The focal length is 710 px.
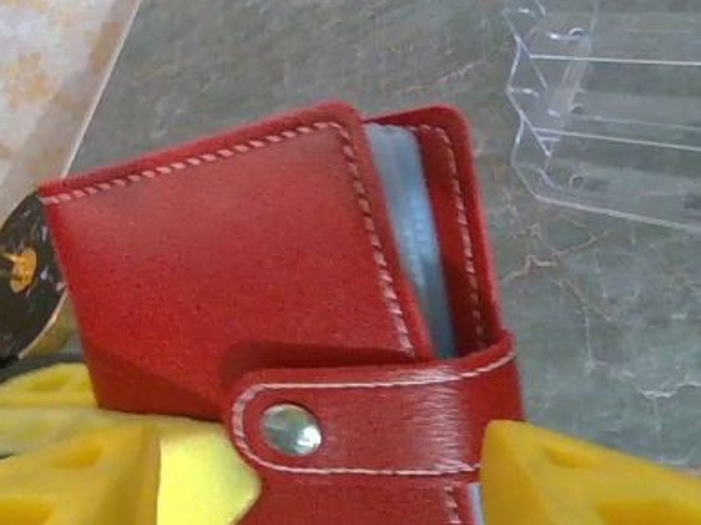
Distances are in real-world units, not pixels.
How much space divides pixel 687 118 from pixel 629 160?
3.3 cm

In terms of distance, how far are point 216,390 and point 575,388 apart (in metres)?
0.21

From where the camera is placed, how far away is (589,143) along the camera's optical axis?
1.055 feet

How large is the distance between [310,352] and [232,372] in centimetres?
1.6

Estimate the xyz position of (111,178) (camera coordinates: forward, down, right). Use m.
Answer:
(0.121, -0.015, -0.042)

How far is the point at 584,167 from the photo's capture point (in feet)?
1.05

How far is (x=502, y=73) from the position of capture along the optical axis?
36.4cm

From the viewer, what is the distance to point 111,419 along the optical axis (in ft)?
0.46

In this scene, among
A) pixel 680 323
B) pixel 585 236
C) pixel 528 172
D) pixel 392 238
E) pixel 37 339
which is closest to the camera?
pixel 392 238

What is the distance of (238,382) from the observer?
0.415ft

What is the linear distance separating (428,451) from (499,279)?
224 millimetres

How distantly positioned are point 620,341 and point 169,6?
474 millimetres

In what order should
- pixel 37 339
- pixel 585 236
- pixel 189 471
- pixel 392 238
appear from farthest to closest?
pixel 37 339
pixel 585 236
pixel 189 471
pixel 392 238

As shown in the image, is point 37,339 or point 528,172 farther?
point 37,339

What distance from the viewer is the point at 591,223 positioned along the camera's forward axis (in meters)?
0.31

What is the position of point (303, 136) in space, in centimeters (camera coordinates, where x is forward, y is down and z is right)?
(10.8, -2.0, -0.7)

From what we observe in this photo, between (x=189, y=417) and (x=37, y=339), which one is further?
(x=37, y=339)

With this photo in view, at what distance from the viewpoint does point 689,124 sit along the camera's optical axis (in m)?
0.28

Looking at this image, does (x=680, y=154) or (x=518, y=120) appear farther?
(x=518, y=120)

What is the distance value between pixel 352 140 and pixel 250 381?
4.7cm

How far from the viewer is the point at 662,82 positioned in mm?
292

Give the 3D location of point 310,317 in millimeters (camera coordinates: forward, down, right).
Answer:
(119, 9, -7)

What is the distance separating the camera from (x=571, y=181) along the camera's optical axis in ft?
1.06
